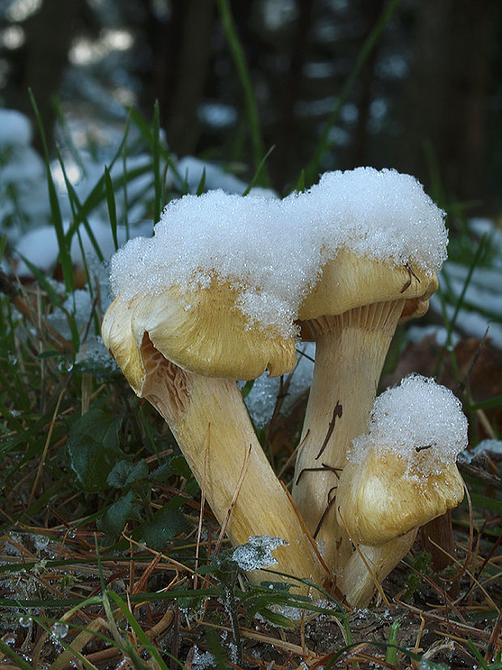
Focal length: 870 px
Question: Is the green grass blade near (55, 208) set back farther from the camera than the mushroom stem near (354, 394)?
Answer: Yes.

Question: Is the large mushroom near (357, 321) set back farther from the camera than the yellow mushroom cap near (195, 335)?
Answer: Yes.

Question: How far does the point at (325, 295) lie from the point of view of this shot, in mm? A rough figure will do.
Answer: 207

